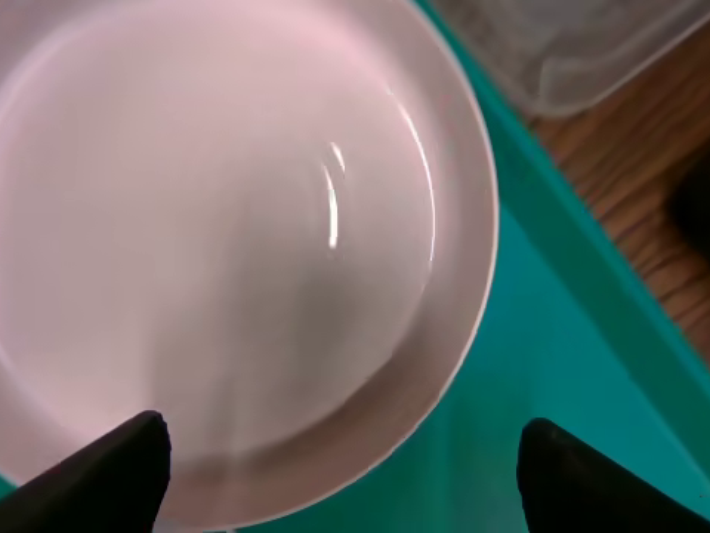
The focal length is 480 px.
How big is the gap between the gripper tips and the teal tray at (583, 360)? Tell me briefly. Distance from the fingertips to the teal tray: 110 millimeters.
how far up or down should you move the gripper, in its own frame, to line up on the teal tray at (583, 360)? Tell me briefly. Go 30 millimeters down.
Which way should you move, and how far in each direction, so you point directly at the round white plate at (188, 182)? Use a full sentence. Getting the TCP in line with the round white plate takes 54 millimeters left and 25 millimeters up.
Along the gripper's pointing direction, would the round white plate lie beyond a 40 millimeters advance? yes
